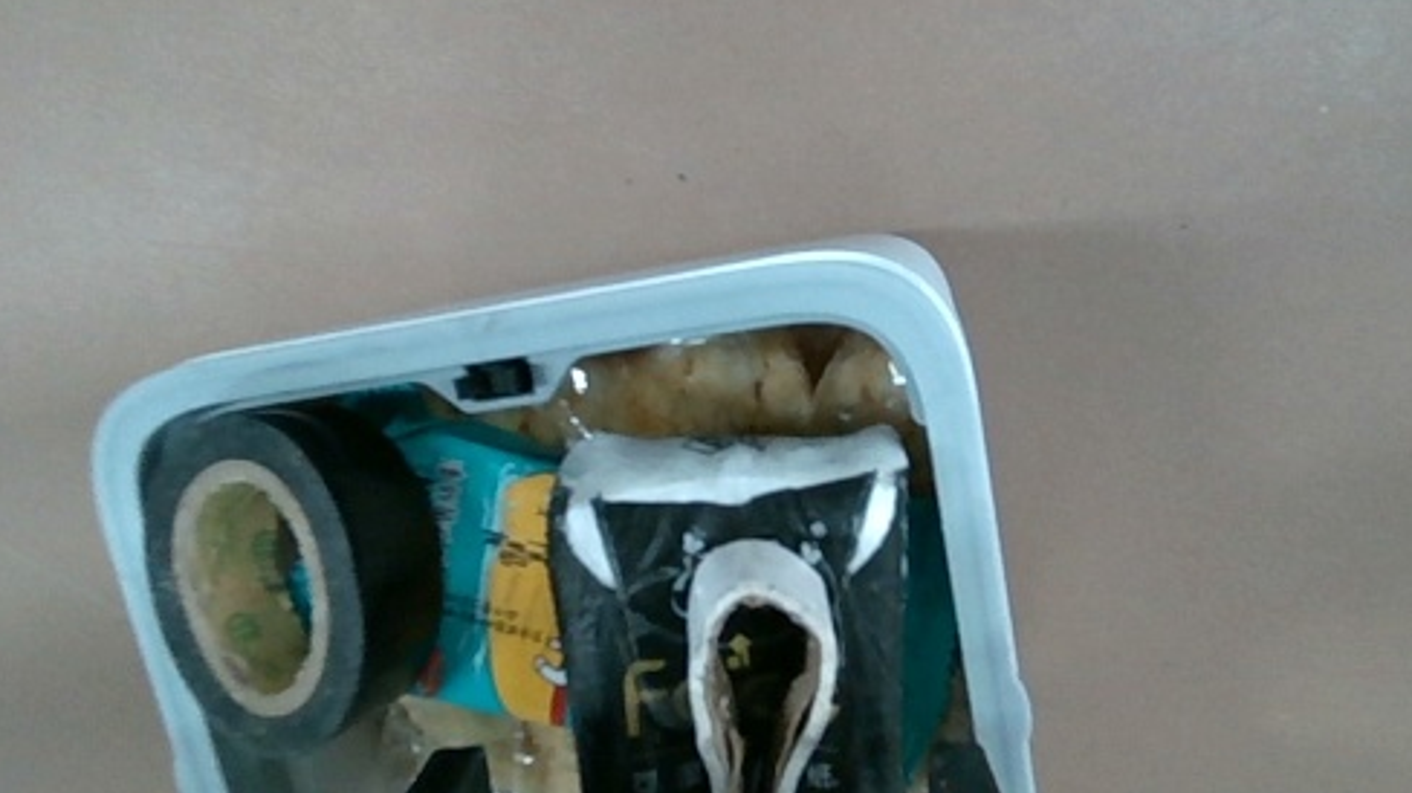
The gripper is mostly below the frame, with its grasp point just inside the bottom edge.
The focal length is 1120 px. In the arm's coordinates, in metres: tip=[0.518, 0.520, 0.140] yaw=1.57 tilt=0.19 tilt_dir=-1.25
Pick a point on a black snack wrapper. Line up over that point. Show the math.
Black snack wrapper: pixel (629, 701)
Spot straight below the gripper: (709, 791)
Offset right in the image ≈ -0.011 m
Offset up in the image ≈ 0.013 m
Image right, in the arm's axes = (cos(yaw), sin(yaw)) = (cos(1.57), sin(1.57)) = (0.001, 1.000)
Image up, in the arm's axes = (-sin(yaw), cos(yaw)) = (-1.000, 0.001)
Move = offset right · image right + offset up · image up = -0.011 · (0.001, 1.000) + 0.013 · (-1.000, 0.001) = (-0.013, -0.011) m
New position = tip + move = (0.518, 0.520) + (-0.013, -0.011) = (0.505, 0.509) m
Length of the move = √((-0.013)² + (-0.011)²) = 0.017 m
Lined up already (within 0.02 m)? 0.017 < 0.02, so yes
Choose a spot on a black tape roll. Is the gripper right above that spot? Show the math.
Black tape roll: pixel (270, 565)
Spot straight below the gripper: (709, 791)
Offset right in the image ≈ -0.084 m
Offset up in the image ≈ 0.022 m
Image right, in the arm's axes = (cos(yaw), sin(yaw)) = (cos(1.57), sin(1.57)) = (0.001, 1.000)
Image up, in the arm's axes = (-sin(yaw), cos(yaw)) = (-1.000, 0.001)
Move = offset right · image right + offset up · image up = -0.084 · (0.001, 1.000) + 0.022 · (-1.000, 0.001) = (-0.022, -0.084) m
New position = tip + move = (0.518, 0.520) + (-0.022, -0.084) = (0.496, 0.436) m
Length of the move = √((-0.022)² + (-0.084)²) = 0.087 m
Lined up (within 0.02 m)? 0.087 ≥ 0.02, so no
